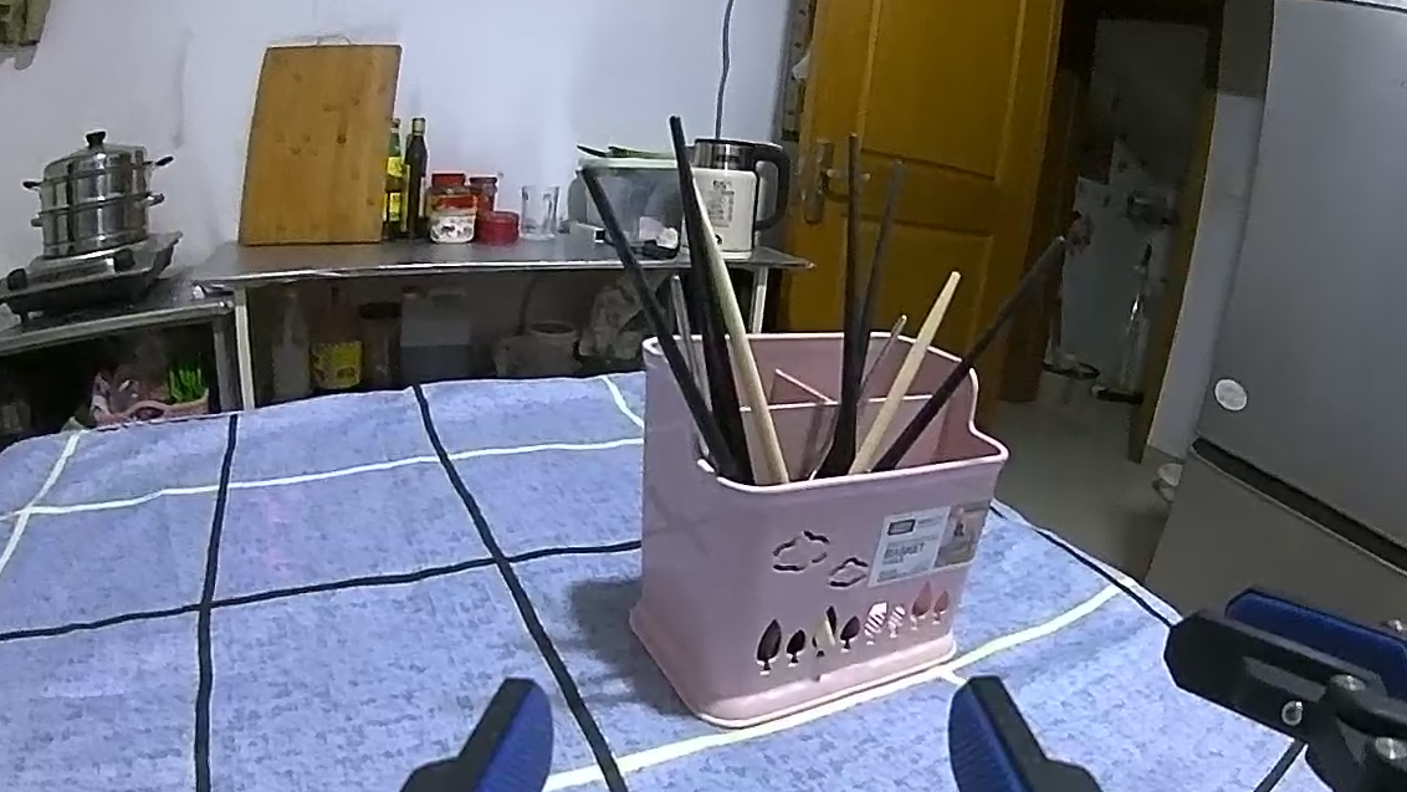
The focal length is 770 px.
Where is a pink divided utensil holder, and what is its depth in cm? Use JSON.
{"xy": [781, 601], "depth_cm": 29.7}
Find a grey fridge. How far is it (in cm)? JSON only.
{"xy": [1375, 331], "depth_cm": 79.2}
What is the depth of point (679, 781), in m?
0.274
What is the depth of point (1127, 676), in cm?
35.7
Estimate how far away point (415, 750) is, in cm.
26.7
